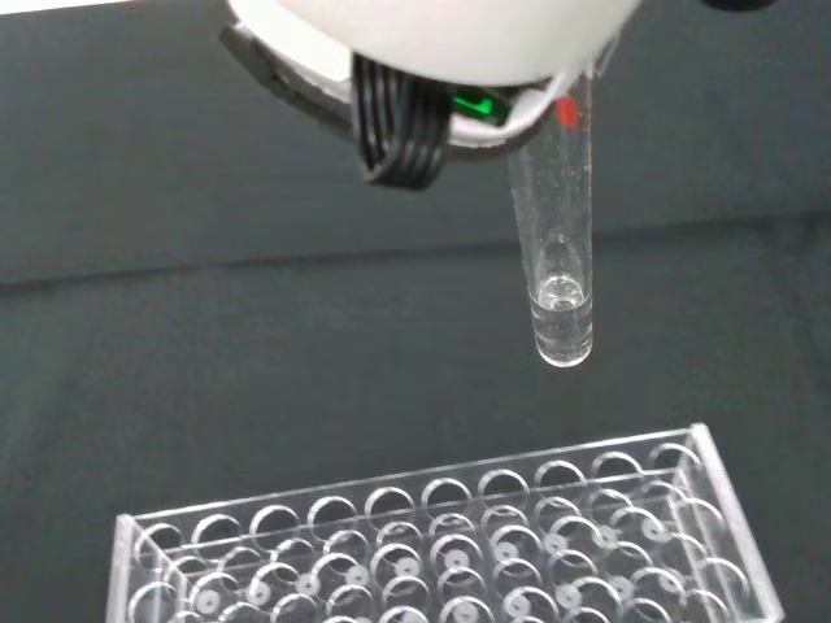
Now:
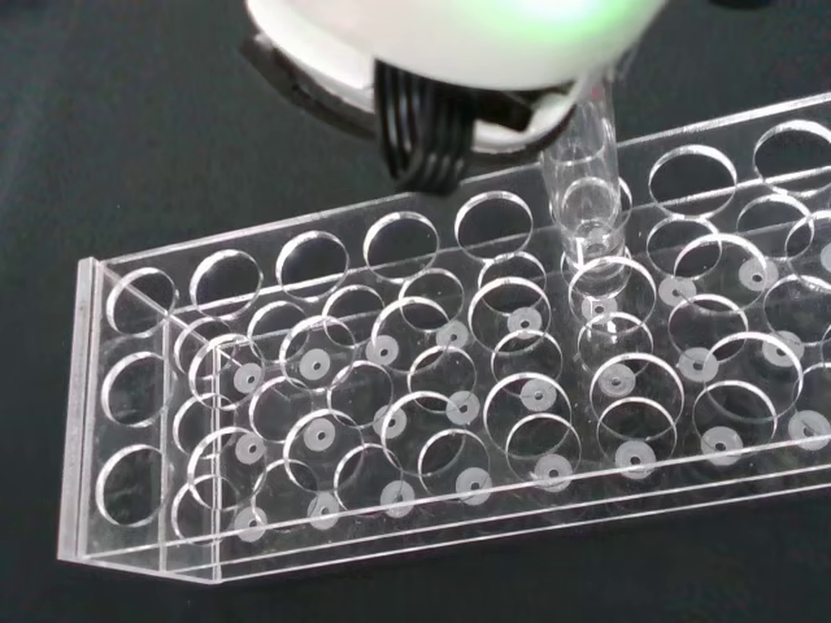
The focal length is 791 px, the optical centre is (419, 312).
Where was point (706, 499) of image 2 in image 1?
out of view
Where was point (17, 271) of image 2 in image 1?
[31, 503]
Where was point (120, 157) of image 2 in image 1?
[122, 419]
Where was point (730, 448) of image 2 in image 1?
out of view
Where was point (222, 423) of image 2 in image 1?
out of view
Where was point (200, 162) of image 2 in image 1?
[185, 429]
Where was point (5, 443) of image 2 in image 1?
out of view
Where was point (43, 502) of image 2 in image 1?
out of view
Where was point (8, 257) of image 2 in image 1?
[24, 491]
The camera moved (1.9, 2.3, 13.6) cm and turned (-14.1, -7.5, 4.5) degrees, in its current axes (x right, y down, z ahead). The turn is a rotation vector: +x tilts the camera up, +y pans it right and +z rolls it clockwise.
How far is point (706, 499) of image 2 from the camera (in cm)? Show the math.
In image 1: out of view, so can't triangulate
Estimated depth ~ 22.3 cm
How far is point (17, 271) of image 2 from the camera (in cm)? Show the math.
In image 1: (31, 503)
Lens distortion: small
Without the rotation = (31, 503) rotated by (14.1, 7.5, -4.5) degrees = (170, 324)
Disparity in x = 170 - 17 = 153 px
Pixels from centre = 170 - 419 = -249 px
Depth = (focal length * move right - pixels from centre * move ahead) / disparity = (791 * 1.9 - (-249) * 13.6) / 153 = (1502.9 - (-3386.4)) / 153 = 4889.3 / 153 = 32.0 cm
